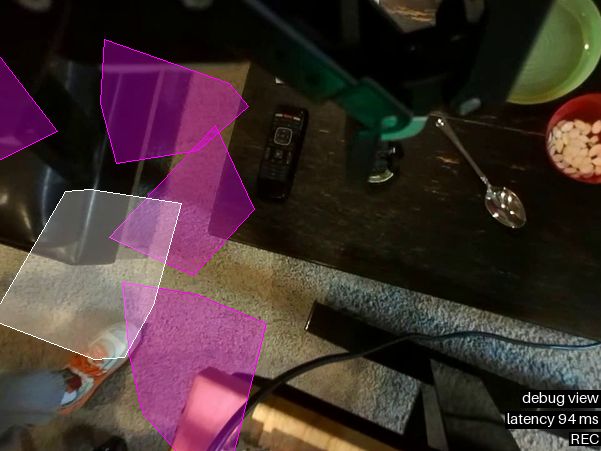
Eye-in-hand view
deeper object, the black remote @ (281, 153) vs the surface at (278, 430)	the black remote @ (281, 153)
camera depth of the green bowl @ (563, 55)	65 centimeters
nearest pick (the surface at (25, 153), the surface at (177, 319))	the surface at (25, 153)
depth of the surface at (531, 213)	66 centimeters
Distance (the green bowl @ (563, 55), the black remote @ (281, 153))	43 centimeters
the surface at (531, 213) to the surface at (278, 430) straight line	46 centimeters
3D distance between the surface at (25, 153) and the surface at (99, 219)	20 centimeters
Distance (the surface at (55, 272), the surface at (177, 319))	39 centimeters
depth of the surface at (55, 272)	129 centimeters
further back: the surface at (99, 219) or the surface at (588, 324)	the surface at (99, 219)
